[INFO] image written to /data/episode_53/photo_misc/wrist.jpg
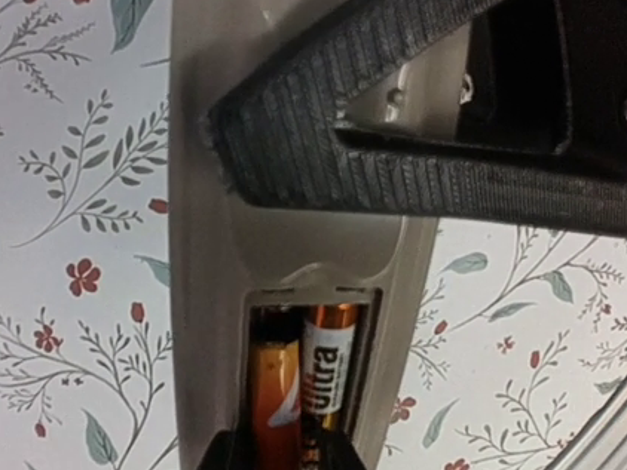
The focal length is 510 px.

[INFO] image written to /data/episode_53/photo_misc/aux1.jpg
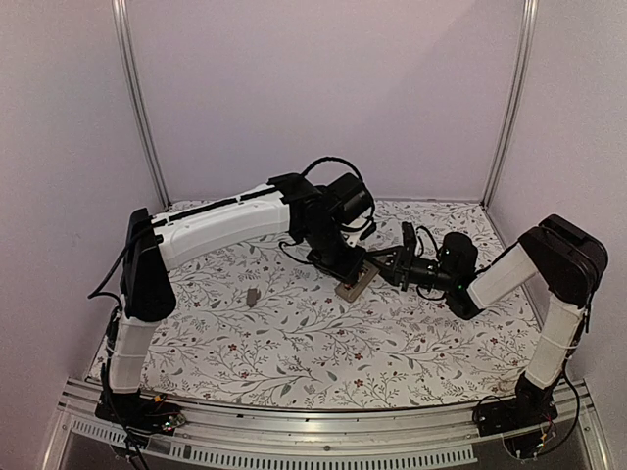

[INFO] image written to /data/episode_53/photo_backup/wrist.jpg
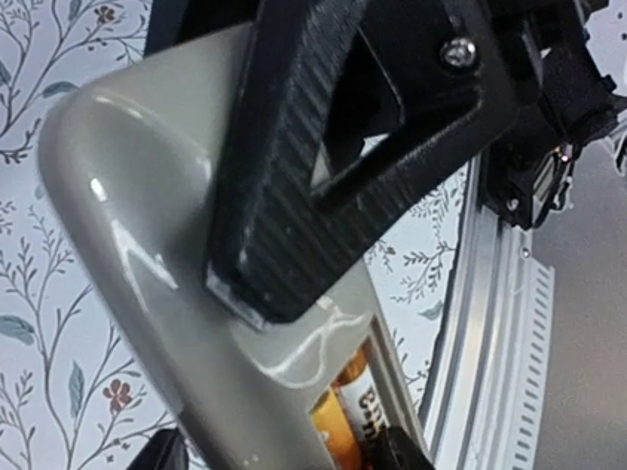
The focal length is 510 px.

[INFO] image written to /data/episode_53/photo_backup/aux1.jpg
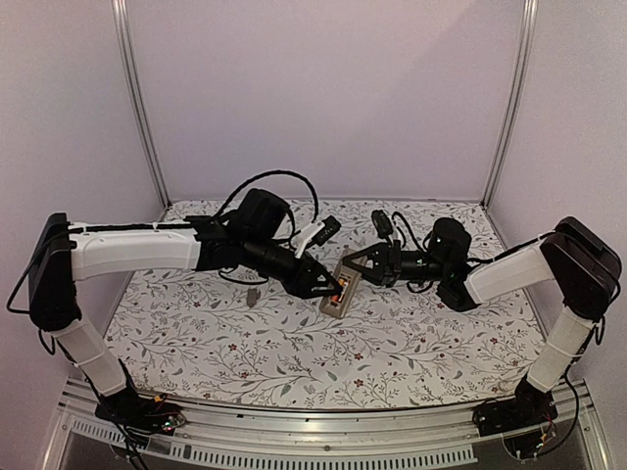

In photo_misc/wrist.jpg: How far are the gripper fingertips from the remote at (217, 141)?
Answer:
~6.6 cm.
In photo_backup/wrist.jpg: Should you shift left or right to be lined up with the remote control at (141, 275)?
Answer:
Left.
